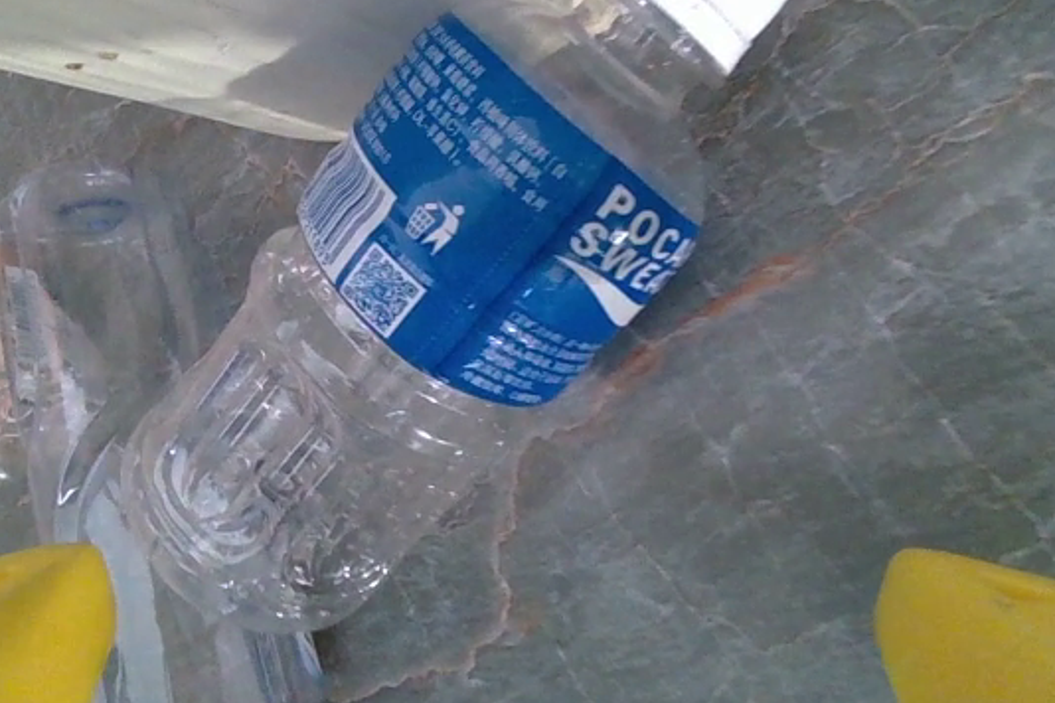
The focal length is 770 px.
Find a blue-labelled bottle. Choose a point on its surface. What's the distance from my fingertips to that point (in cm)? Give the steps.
Where the fingertips would meet: pixel (497, 584), depth: about 9.3 cm
Blue-labelled bottle: pixel (492, 226), depth: about 11.8 cm
Forward = object depth - fingertip depth = 11.8 - 9.3 = 2.5 cm
Right of the fingertips: about -0.1 cm
Down from the fingertips: about -4.5 cm
Total distance = sqrt(forward^2 + right^2 + down^2) = sqrt(2.5^2 + (-0.1)^2 + (-4.5)^2) = 5.1 cm
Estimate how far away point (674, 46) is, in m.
0.126
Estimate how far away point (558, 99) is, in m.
0.116
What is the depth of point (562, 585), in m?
0.171
